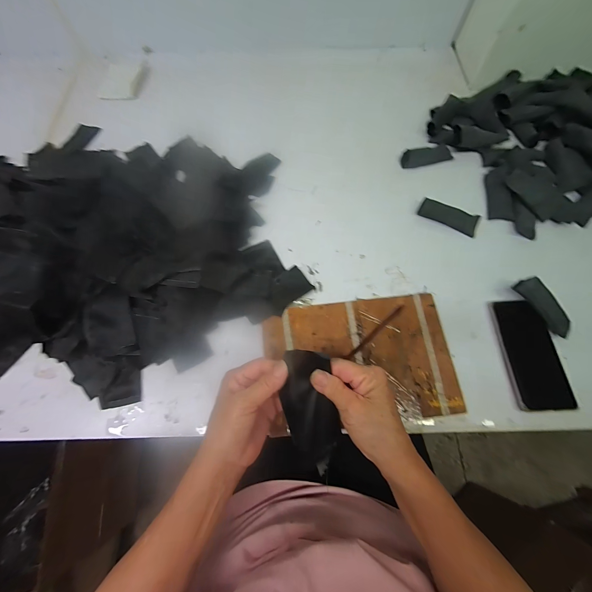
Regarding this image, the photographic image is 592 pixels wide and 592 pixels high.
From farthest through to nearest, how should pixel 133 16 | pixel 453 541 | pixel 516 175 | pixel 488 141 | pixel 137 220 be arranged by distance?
pixel 133 16 > pixel 488 141 > pixel 516 175 > pixel 137 220 > pixel 453 541

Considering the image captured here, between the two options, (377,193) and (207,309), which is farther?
(377,193)

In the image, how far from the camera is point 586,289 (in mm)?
442

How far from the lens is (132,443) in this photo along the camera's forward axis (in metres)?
0.760

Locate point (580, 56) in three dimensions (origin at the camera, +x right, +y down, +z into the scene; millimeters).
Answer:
(589, -496, 537)

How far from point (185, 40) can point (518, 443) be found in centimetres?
172.2

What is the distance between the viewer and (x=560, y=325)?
0.388m

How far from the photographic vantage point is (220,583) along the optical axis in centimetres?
26.4

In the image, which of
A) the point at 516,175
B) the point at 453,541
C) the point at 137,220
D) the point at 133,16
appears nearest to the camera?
the point at 453,541

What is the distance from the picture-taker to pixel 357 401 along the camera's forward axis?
0.235m

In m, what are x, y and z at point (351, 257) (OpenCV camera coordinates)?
(0.097, -0.068, 0.455)

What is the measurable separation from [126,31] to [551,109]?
0.947 metres

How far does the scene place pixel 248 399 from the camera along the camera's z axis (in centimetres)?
23.4

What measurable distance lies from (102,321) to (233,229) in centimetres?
23.4

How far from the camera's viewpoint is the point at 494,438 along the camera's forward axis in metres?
0.966

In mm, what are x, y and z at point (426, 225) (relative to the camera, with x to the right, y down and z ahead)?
(236, -127, 469)

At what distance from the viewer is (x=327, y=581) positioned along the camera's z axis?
0.220 m

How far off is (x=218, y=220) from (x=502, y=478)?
131.4 centimetres

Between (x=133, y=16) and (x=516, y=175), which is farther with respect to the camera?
(x=133, y=16)

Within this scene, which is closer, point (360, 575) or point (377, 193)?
point (360, 575)

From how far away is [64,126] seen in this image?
0.564 m

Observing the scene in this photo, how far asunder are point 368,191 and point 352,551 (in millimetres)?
526

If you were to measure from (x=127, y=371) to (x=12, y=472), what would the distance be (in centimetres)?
72.9
